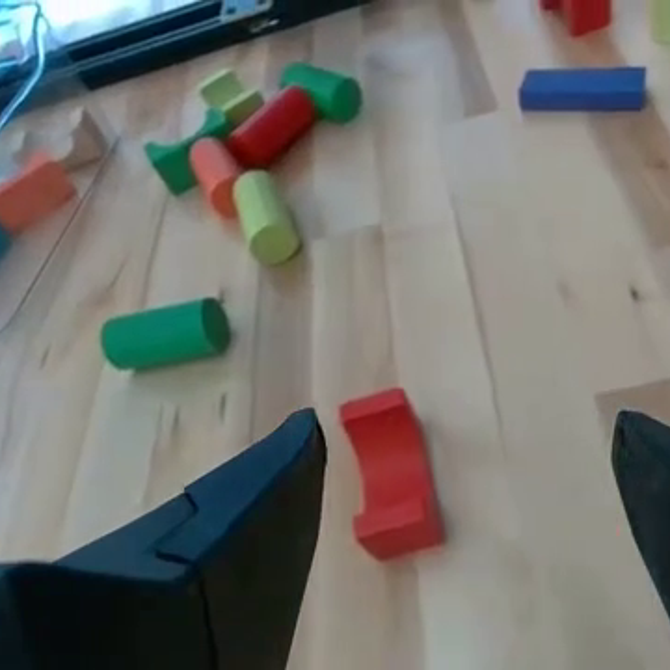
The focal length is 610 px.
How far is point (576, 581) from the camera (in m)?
0.22
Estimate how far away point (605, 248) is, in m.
0.31
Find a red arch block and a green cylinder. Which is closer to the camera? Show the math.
Red arch block: at (391, 471), depth ≈ 25.4 cm
Green cylinder: at (162, 334), depth ≈ 31.8 cm
Compare the depths: 25.4 < 31.8
Answer: red arch block
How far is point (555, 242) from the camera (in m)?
0.32
